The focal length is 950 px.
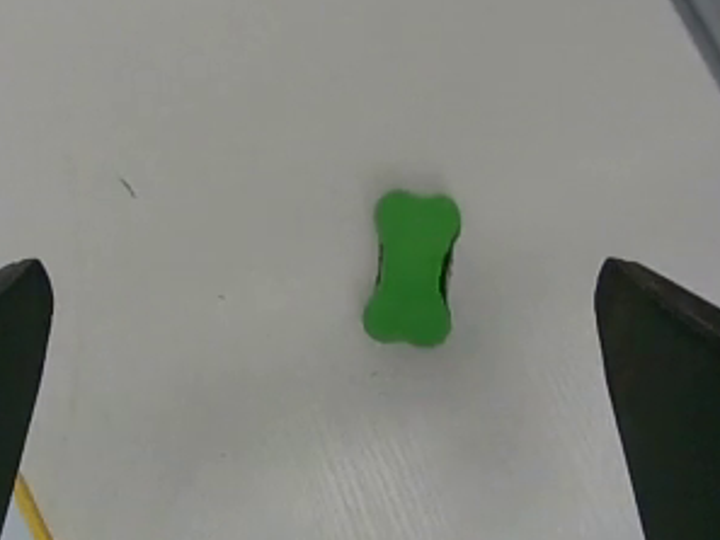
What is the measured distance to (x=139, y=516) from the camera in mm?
465

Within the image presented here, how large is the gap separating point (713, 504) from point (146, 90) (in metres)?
0.44

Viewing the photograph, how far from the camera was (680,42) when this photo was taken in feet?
1.53

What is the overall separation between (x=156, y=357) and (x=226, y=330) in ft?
0.12

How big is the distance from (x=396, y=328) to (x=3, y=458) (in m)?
0.32

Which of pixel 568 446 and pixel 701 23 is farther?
pixel 701 23

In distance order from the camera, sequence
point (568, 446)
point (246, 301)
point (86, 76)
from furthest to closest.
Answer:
point (86, 76), point (246, 301), point (568, 446)

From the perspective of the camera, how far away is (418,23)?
0.48 m

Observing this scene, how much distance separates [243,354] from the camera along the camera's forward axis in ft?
1.54

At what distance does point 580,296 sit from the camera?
45.1 centimetres

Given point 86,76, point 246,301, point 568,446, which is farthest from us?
point 86,76

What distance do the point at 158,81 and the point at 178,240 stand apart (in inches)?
3.52

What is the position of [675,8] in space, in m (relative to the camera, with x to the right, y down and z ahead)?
(0.167, -0.139, 0.495)

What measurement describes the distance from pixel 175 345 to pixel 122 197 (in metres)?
0.08

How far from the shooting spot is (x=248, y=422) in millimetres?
464

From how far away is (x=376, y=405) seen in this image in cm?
45.7

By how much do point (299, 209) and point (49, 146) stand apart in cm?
14.4

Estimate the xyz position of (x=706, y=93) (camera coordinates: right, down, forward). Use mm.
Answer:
(170, -87, 462)

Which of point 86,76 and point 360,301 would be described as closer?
point 360,301

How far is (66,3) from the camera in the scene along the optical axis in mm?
515

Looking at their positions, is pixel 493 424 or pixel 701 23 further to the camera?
pixel 701 23

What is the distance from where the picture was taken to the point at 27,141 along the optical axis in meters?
0.50

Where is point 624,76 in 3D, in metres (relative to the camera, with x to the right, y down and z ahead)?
(0.131, -0.097, 0.467)
